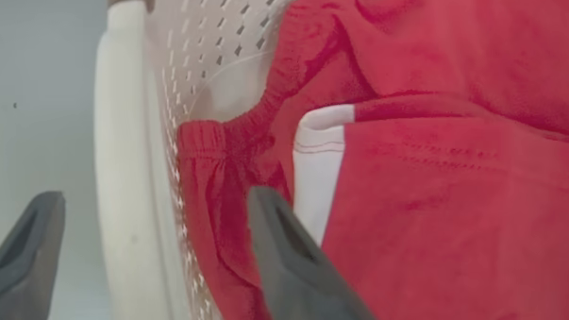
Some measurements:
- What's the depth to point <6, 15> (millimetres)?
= 217
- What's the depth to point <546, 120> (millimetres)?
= 203
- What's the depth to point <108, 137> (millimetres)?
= 84
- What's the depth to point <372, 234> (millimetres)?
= 188
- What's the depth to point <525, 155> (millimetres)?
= 189
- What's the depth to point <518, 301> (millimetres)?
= 187
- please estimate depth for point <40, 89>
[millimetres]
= 220
